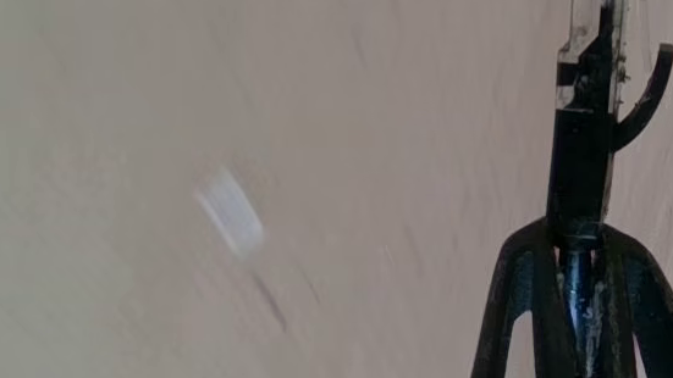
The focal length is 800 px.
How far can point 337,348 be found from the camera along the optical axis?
0.678 feet

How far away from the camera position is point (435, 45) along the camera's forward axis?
197 mm

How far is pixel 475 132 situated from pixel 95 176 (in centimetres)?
9.6

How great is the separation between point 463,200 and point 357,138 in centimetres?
3.0

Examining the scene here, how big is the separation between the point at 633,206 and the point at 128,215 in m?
0.127

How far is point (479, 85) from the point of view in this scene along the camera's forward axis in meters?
0.195

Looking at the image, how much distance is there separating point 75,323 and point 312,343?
62mm

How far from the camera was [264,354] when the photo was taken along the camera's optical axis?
21.1 centimetres

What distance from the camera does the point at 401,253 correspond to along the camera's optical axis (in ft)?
0.661

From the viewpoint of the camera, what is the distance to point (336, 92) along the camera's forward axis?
20.3cm

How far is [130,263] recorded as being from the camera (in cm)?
21.7

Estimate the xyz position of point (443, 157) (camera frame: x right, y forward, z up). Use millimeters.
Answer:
(26, 198, 8)

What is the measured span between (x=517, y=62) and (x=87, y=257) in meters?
0.120

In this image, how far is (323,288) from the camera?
206 millimetres

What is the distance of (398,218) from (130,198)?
68mm

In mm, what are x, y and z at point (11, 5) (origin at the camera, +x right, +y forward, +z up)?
(-76, 219, 43)

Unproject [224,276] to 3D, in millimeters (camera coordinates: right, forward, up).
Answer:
(-28, 212, -23)

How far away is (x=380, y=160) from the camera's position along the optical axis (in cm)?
20.1
